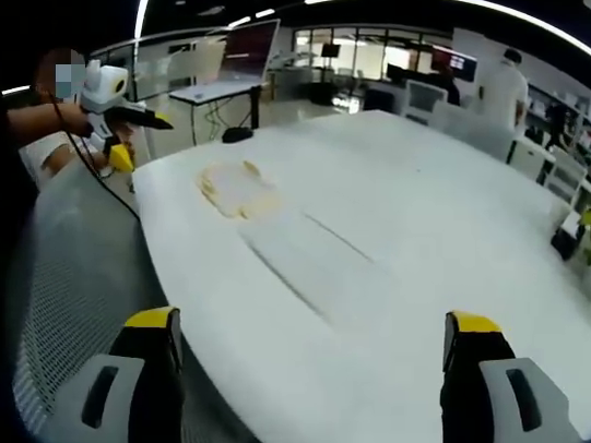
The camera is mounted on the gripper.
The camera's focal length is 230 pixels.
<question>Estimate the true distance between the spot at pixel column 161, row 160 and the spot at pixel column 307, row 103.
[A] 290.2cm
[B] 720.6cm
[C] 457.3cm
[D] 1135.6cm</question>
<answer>C</answer>
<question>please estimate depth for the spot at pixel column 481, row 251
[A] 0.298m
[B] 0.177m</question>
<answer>A</answer>
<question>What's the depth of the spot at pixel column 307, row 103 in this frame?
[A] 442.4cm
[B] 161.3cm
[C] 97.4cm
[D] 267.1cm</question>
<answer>A</answer>
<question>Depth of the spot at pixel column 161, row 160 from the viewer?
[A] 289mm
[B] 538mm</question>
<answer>B</answer>
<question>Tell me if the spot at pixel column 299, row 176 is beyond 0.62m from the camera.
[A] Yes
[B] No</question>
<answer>B</answer>
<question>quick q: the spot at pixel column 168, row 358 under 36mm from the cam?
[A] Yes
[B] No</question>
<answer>B</answer>
